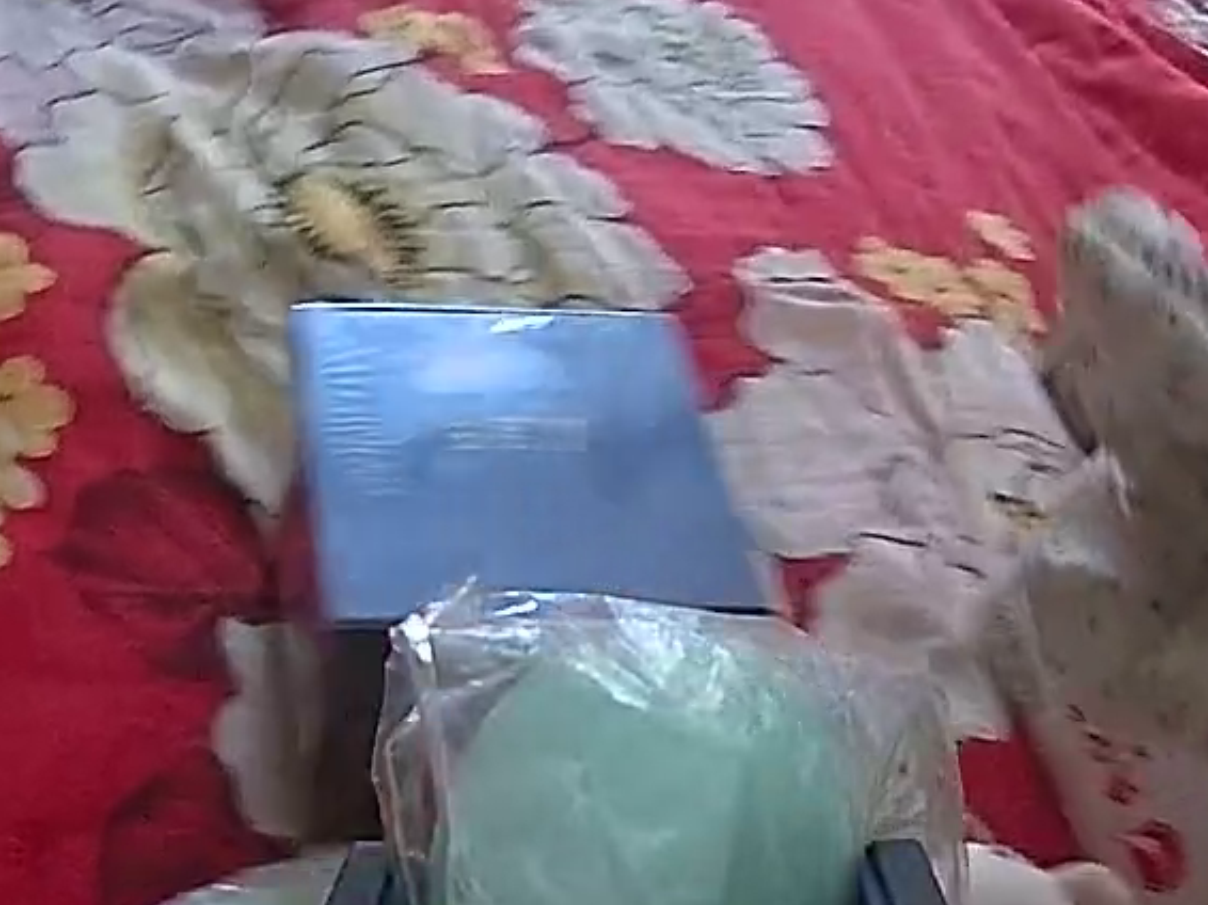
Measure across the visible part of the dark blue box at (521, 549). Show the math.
Real size: about 7.7 cm
Edge pixels: (290, 574), (744, 526)
Size in pixels = sqrt((744 - 290)^2 + (574 - 526)^2) = 457 px
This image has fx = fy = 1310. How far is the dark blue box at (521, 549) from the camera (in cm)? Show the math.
Distance from the camera = focal length * real size / size in pixels = 1310 * 7.7 / 457 = 22.1 cm
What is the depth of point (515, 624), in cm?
11.9
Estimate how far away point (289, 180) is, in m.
0.326
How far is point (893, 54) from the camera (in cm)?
48.2
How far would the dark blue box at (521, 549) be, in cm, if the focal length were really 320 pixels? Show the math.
Distance from the camera = focal length * real size / size in pixels = 320 * 7.7 / 457 = 5.4 cm
